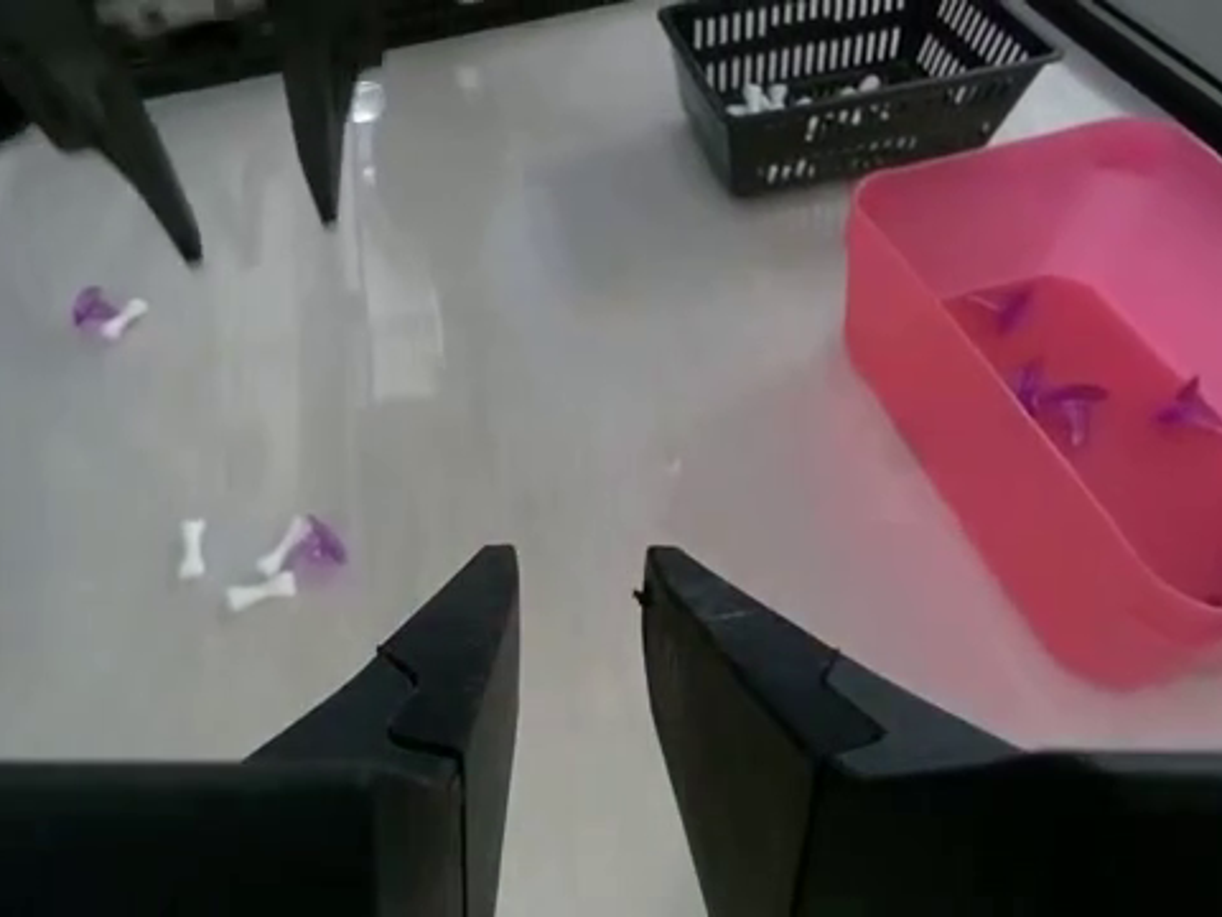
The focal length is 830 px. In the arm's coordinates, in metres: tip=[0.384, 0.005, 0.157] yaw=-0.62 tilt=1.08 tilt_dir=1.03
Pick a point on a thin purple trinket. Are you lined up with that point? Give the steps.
Thin purple trinket: at (1190, 411)
Going straight down, the gripper lands at: (635, 885)
Offset right in the picture ~ 0.210 m
Offset up in the picture ~ 0.148 m
Picture right, in the arm's axes = (cos(yaw), sin(yaw)) = (cos(-0.62), sin(-0.62)) = (0.814, -0.581)
Picture up, in the arm's axes = (-sin(yaw), cos(yaw)) = (0.581, 0.814)
Move = offset right * picture right + offset up * picture up = 0.210 * (0.814, -0.581) + 0.148 * (0.581, 0.814) = (0.257, -0.002) m
Target = tip + move = (0.384, 0.005) + (0.257, -0.002) = (0.641, 0.003) m
Distance to move = sqrt(0.257**2 + (-0.002)**2) = 0.257 m
Lined up (within 0.02 m)? 0.257 >= 0.02, so no
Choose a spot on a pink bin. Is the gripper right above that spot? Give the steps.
Pink bin: at (1177, 278)
Going straight down, the gripper lands at: (635, 885)
Offset right in the picture ~ 0.216 m
Offset up in the picture ~ 0.190 m
Picture right, in the arm's axes = (cos(yaw), sin(yaw)) = (cos(-0.62), sin(-0.62)) = (0.814, -0.581)
Picture up, in the arm's axes = (-sin(yaw), cos(yaw)) = (0.581, 0.814)
Move = offset right * picture right + offset up * picture up = 0.216 * (0.814, -0.581) + 0.190 * (0.581, 0.814) = (0.286, 0.029) m
Target = tip + move = (0.384, 0.005) + (0.286, 0.029) = (0.670, 0.034) m
Distance to move = sqrt(0.286**2 + 0.029**2) = 0.287 m
Lined up (within 0.02 m)? 0.287 >= 0.02, so no
